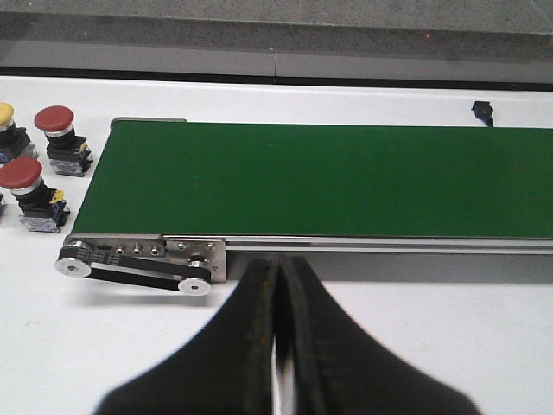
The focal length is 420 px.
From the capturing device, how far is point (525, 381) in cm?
35.2

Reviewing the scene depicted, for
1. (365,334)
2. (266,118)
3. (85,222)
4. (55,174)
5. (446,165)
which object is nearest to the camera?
(365,334)

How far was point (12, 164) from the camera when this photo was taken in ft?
1.276

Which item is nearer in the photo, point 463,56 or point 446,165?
point 446,165

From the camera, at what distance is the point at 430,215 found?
377 millimetres

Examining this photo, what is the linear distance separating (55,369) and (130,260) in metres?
0.104

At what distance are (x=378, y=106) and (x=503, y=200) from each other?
25.2cm

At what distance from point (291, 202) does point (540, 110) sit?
1.465ft

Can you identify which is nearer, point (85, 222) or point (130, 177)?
point (85, 222)

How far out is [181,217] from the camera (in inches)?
14.37

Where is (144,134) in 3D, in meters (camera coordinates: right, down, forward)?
(-0.136, -0.055, 0.435)

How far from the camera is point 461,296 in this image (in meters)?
0.403

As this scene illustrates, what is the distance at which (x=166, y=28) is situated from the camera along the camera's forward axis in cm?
56.0

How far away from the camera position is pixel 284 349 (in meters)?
0.103

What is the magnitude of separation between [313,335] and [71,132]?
17.48 inches

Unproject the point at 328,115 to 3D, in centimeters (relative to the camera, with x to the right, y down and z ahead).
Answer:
(7.1, -10.0, 58.3)

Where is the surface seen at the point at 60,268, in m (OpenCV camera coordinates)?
(-0.172, 0.063, 0.337)

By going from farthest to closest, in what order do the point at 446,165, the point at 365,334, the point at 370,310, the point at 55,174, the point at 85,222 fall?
the point at 55,174 → the point at 446,165 → the point at 370,310 → the point at 85,222 → the point at 365,334

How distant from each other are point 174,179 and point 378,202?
0.189 meters

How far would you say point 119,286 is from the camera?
39.4 cm

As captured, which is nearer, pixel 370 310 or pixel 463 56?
pixel 370 310

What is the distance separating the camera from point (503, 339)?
376 mm

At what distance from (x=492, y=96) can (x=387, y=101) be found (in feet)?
0.524
